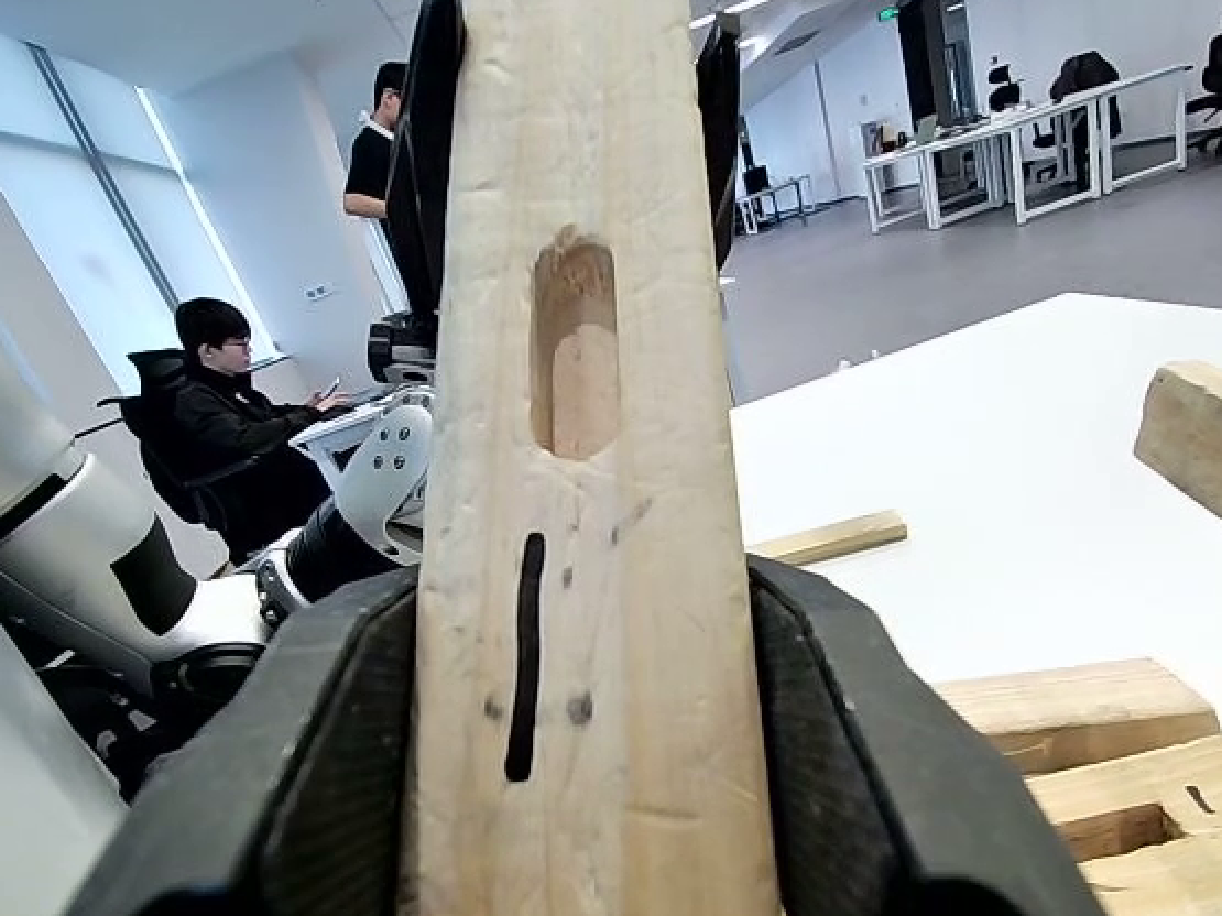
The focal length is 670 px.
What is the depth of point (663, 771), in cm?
7.2
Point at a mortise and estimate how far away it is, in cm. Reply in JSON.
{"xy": [573, 287], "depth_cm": 9.6}
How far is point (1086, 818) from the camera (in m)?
0.20
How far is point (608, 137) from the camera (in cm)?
10.0
